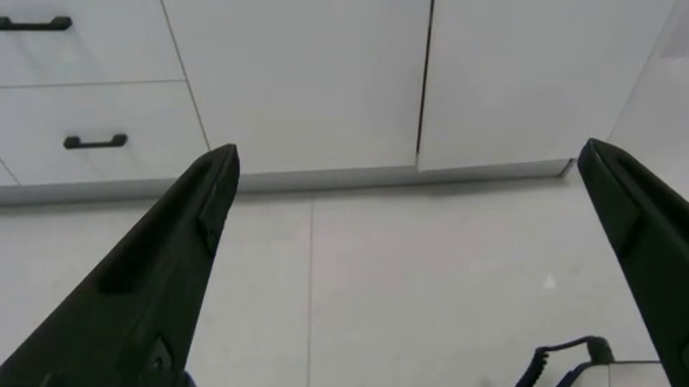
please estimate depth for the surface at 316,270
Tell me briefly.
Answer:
Maybe 85.2 cm.
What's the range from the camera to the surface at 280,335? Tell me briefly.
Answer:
That's 77.6 cm.
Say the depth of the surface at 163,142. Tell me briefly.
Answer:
Around 83.8 cm.
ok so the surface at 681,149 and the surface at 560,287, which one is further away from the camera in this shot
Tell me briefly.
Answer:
That's the surface at 681,149.
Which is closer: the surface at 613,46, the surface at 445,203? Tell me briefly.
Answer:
The surface at 613,46 is nearer.
